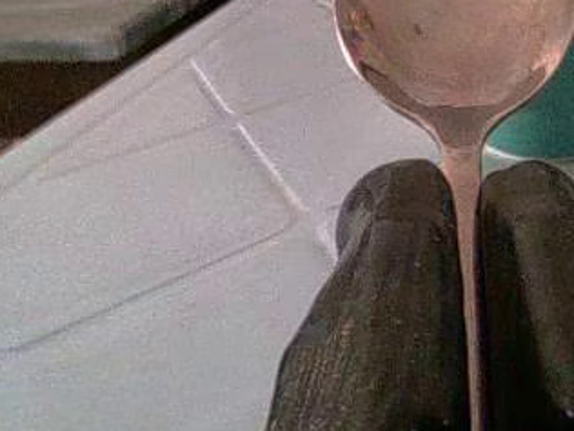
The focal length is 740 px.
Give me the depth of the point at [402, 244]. ~7.4 cm
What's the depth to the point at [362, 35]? ~12.5 cm
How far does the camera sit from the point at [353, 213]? ~8.6 cm
